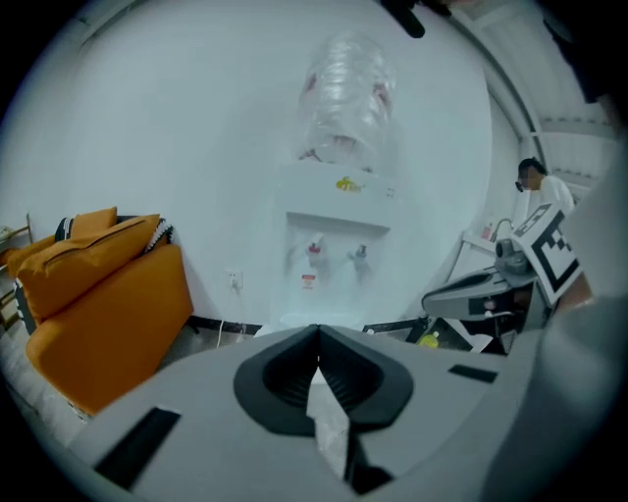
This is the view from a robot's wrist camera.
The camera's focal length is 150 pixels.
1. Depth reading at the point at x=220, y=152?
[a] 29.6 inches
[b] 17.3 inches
b
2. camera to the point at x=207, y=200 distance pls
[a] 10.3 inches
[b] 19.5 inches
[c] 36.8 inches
b
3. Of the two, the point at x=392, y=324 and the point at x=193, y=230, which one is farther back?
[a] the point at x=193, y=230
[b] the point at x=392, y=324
b
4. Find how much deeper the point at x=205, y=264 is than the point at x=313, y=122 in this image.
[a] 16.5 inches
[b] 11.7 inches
b
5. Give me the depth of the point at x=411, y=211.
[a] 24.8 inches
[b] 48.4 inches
a
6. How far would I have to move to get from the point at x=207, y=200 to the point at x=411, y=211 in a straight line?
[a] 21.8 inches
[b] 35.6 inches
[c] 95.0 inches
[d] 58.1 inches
b
